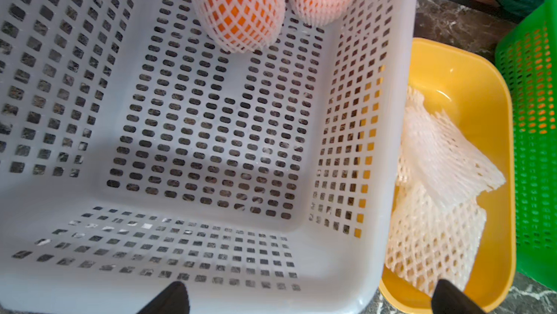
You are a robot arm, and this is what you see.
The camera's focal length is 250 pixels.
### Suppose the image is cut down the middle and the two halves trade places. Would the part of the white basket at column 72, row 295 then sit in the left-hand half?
no

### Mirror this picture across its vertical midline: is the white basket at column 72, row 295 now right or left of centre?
right

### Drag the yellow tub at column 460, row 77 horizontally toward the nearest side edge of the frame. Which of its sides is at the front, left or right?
right

